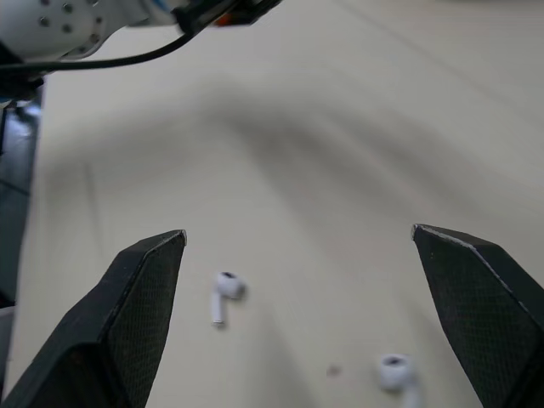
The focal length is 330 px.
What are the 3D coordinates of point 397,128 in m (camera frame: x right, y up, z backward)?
(0.097, 0.061, -0.260)

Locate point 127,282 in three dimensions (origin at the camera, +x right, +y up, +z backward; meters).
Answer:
(-0.029, -0.015, -0.066)

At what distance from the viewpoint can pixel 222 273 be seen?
0.201 meters

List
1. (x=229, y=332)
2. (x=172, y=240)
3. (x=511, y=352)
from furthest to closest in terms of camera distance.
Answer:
(x=229, y=332) > (x=172, y=240) > (x=511, y=352)

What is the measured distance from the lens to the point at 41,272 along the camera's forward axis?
22.6 centimetres

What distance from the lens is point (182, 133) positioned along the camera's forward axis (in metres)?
0.293

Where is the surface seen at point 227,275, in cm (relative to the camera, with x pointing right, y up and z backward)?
(-2.8, -4.1, -19.9)

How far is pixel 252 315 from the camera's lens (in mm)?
183

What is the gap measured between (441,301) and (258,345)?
0.109 meters

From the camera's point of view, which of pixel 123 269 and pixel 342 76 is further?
pixel 342 76

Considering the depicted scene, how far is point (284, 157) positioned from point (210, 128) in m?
0.078

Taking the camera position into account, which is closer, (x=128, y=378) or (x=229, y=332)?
(x=128, y=378)

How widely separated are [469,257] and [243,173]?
193mm

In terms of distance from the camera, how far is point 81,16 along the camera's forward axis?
0.712ft

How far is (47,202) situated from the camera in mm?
266

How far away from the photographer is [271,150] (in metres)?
0.264

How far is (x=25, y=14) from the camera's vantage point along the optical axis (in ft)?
0.682

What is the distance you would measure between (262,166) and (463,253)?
7.47 inches

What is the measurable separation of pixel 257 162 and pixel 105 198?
122 mm

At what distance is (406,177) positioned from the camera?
0.751ft

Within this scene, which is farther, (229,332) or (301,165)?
(301,165)

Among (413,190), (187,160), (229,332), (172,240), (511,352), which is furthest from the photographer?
(187,160)

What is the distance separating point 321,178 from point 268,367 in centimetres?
13.0
